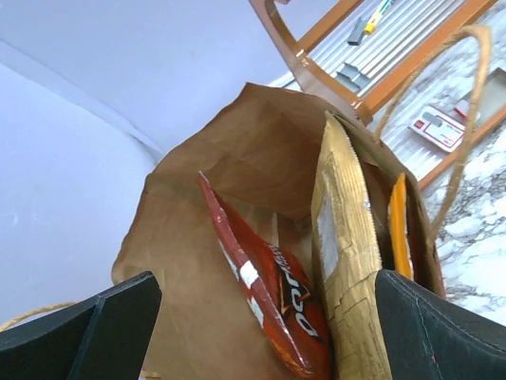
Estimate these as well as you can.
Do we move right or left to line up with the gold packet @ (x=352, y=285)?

right

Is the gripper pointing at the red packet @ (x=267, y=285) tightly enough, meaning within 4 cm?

nope

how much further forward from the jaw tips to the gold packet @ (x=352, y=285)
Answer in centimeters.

4.0 cm

